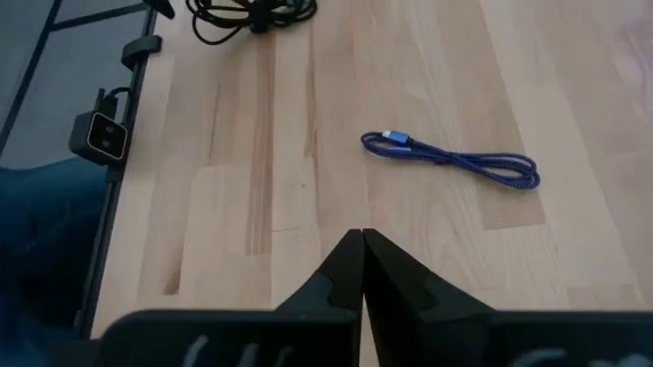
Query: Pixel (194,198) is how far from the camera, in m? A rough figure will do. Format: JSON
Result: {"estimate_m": 0.34}
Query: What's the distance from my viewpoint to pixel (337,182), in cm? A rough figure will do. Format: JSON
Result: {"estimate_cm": 31}
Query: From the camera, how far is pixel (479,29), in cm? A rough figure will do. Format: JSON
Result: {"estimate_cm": 33}
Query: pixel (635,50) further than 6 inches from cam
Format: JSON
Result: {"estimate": true}
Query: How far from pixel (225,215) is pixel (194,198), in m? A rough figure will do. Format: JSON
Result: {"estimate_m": 0.04}
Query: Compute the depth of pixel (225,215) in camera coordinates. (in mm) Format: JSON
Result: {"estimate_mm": 327}
